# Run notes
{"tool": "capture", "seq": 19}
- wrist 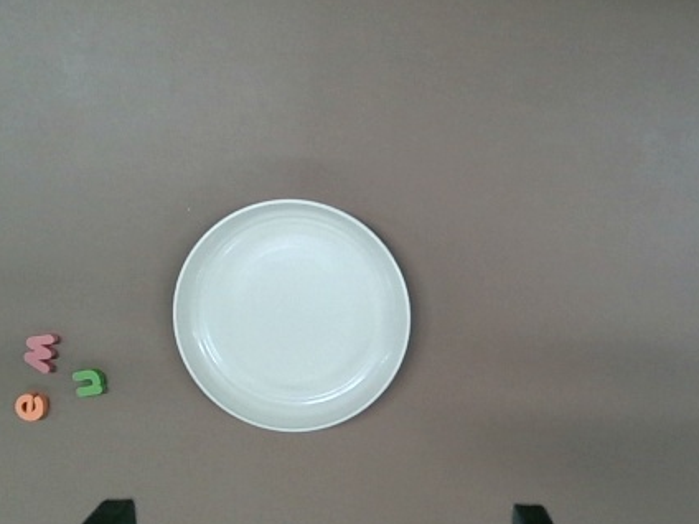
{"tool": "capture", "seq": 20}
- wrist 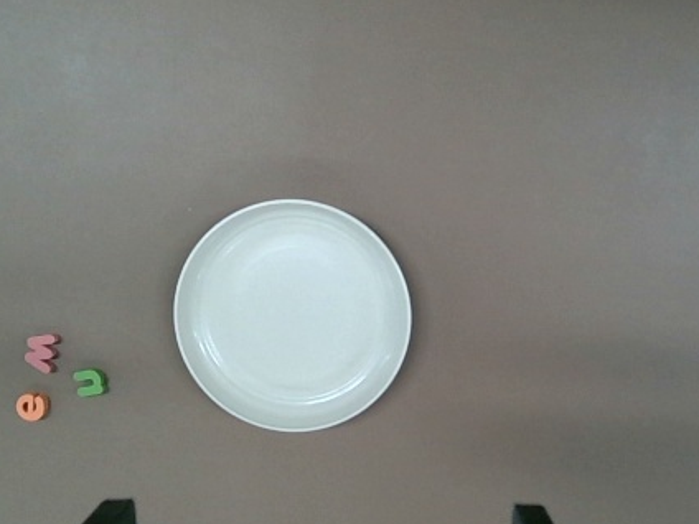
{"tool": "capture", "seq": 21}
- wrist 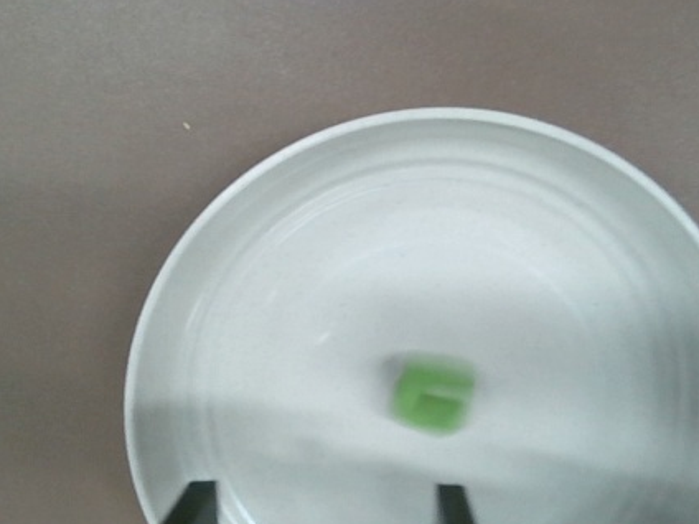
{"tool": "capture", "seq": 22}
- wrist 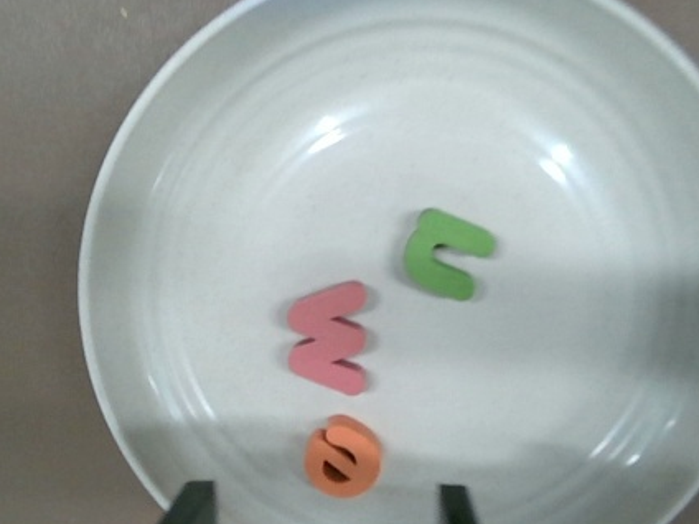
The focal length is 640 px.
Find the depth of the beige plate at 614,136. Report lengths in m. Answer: 0.183 m or so.
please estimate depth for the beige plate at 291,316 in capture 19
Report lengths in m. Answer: Depth: 0.555 m.
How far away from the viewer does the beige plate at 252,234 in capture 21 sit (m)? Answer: That's 0.203 m.
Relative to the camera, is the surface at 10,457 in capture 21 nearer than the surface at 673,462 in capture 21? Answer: no
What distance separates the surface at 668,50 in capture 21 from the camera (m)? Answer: It's roughly 0.201 m from the lens.
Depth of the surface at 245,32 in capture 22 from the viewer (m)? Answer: About 0.174 m from the camera.
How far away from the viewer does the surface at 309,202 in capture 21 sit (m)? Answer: It's about 0.202 m away.
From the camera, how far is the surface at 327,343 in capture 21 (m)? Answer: 0.215 m or so.
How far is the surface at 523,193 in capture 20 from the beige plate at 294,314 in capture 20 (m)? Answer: 0.221 m
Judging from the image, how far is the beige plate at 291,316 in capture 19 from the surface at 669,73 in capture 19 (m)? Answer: I'd say 0.376 m.
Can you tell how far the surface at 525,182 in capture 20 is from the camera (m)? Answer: Maybe 0.535 m.
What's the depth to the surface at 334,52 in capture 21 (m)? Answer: Roughly 0.209 m from the viewpoint.
